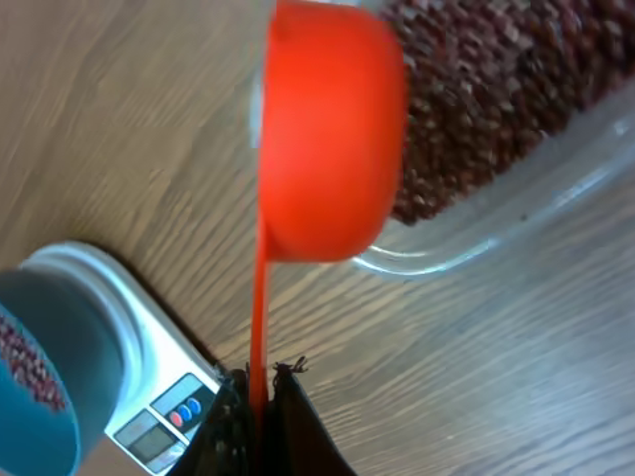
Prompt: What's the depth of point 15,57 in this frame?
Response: 30.6 cm or so.

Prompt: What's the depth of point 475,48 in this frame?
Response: 18.9 cm or so.

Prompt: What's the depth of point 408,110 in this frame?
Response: 20.3 cm or so.

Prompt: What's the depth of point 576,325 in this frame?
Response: 24.5 cm or so.

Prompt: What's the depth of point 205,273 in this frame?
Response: 31.2 cm or so.

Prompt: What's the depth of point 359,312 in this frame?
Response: 28.3 cm or so.

